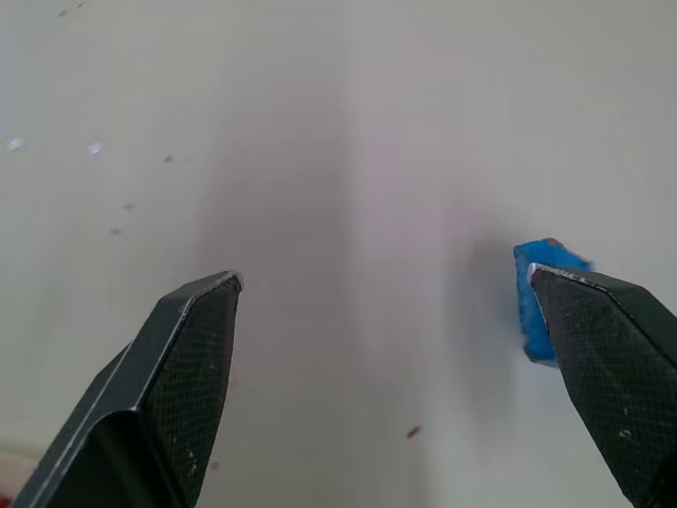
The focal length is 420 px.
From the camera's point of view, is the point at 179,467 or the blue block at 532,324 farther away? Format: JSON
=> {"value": "blue block at 532,324"}
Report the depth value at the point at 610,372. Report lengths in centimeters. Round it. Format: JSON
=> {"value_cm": 7}
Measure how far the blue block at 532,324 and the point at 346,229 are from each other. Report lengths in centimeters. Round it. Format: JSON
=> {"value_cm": 7}
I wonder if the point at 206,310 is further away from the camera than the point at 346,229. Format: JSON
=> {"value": false}
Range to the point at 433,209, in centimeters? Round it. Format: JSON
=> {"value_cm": 15}
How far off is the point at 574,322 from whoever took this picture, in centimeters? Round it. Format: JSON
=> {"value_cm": 8}
